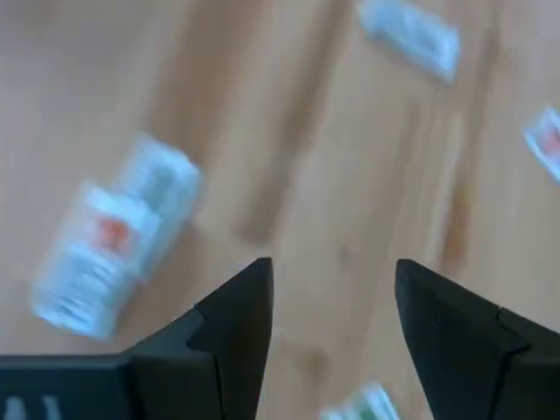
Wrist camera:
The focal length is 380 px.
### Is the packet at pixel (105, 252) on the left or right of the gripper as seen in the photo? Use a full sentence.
From the hand's current position, the packet at pixel (105, 252) is to the left.

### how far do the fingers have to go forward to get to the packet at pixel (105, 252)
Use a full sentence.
Only counting the approach direction, the packet at pixel (105, 252) is forward of the fingertip plane by 6.4cm.

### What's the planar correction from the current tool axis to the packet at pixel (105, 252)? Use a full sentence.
The alignment correction needed for the packet at pixel (105, 252) in the gripper's frame is 10.5cm to the left and 2.2cm down.

